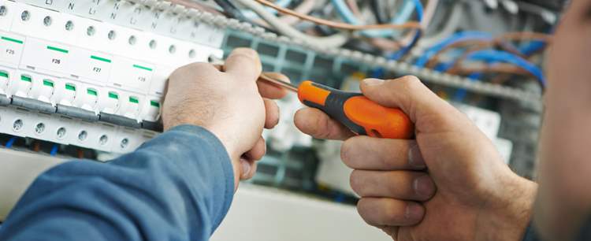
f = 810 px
Tell me how far into the scene the screwdriver shaft sits, measured from the camera. Reply in plain English.
I'd estimate 58.7 cm.
What distance is the screwdriver from the camera at? Reply in plain English.
Close to 54.5 cm.
